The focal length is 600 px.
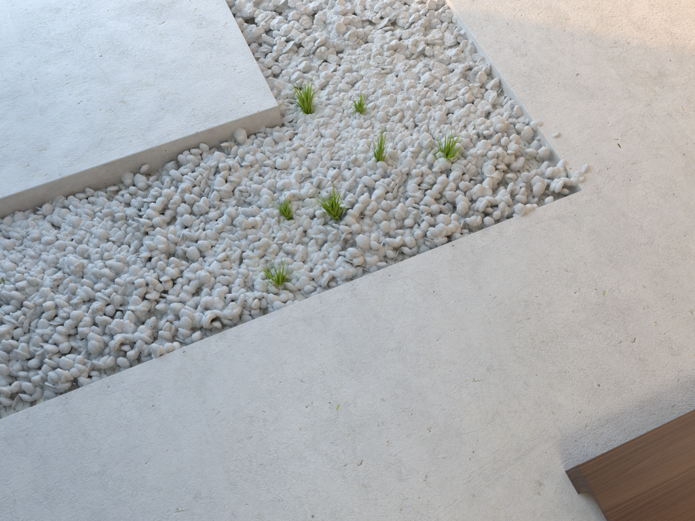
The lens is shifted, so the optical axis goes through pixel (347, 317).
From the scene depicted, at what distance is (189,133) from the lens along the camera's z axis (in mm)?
2053

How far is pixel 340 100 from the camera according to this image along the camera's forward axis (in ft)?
7.20

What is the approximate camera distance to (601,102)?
2.19m

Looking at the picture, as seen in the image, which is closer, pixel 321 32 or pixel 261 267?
pixel 261 267

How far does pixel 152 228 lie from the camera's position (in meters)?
1.99

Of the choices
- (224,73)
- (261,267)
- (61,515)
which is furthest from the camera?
(224,73)

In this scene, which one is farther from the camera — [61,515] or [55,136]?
[55,136]

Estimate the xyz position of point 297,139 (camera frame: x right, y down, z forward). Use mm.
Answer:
(-178, -636, 2143)

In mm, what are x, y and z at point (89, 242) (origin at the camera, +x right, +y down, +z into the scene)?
(-852, -246, 1976)

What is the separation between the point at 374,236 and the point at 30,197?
1.16 meters

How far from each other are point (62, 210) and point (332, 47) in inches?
45.9

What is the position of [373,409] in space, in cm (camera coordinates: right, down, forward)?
(8, 27, 174)

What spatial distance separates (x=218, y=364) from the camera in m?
1.79

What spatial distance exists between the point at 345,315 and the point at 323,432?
14.6 inches

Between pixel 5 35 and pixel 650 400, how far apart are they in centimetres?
256

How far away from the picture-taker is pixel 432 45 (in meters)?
2.37

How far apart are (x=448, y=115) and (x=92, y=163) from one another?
1260 millimetres

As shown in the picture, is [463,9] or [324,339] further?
[463,9]

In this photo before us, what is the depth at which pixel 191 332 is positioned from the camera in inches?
73.2

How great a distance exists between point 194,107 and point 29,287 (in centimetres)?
82

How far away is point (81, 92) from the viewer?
6.97 ft

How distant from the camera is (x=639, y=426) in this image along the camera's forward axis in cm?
172

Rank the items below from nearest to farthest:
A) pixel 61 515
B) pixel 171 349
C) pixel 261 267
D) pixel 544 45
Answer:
pixel 61 515 → pixel 171 349 → pixel 261 267 → pixel 544 45
